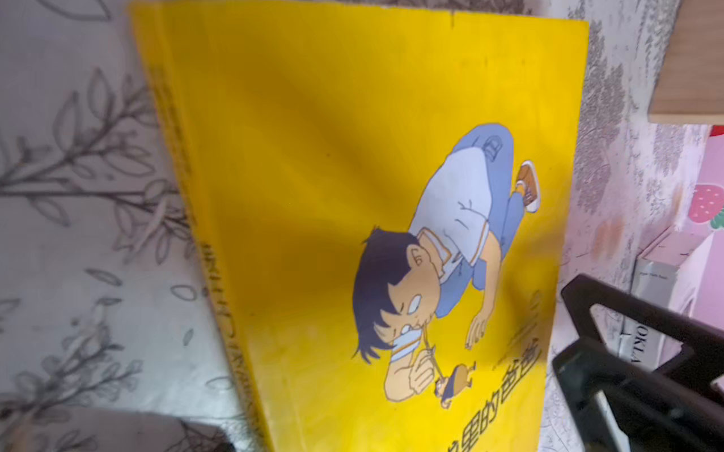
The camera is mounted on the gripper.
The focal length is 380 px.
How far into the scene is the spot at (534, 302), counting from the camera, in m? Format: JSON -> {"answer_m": 0.167}
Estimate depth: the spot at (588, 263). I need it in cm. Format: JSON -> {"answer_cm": 25.8}
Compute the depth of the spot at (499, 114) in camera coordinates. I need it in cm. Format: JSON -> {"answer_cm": 11.9}
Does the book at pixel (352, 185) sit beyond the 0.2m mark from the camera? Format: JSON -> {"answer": false}
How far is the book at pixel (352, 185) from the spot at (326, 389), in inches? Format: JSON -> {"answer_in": 1.9}
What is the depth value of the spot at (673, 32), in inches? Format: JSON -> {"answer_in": 11.4}
